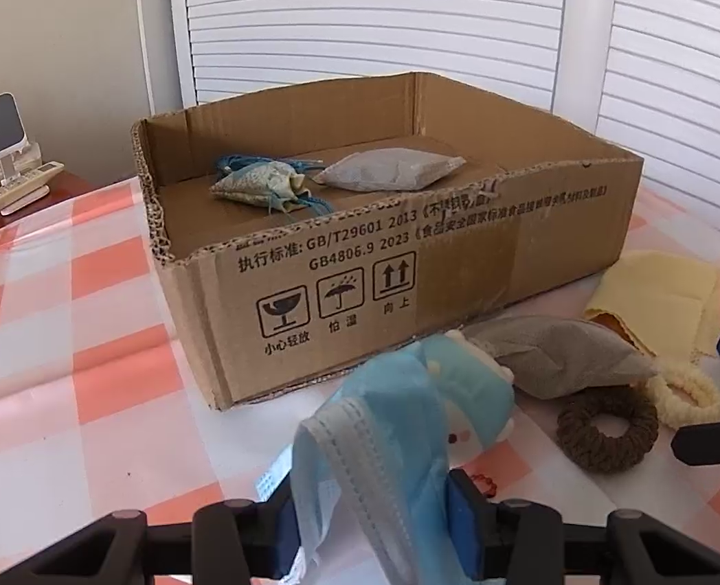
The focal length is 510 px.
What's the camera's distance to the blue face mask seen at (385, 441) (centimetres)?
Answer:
Roughly 11.7 centimetres
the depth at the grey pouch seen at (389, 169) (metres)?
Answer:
Roughly 0.331 metres
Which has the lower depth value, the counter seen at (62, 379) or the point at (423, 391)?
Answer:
The point at (423, 391)
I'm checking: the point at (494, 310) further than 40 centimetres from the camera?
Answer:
No
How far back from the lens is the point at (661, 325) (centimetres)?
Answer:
Roughly 24.3 centimetres
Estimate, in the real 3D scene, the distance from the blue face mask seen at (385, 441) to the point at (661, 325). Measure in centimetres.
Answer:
Roughly 20.3 centimetres
